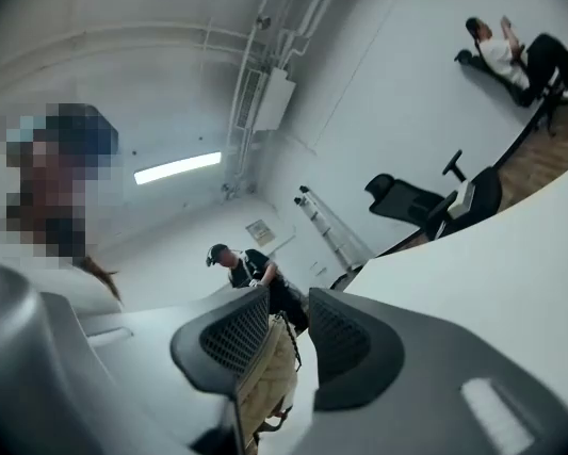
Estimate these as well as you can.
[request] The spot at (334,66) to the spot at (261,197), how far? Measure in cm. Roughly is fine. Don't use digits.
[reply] Two hundred eighty-eight centimetres
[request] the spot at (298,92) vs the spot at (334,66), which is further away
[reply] The spot at (298,92)
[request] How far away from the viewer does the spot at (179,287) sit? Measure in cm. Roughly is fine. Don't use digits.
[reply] Two hundred twenty-nine centimetres
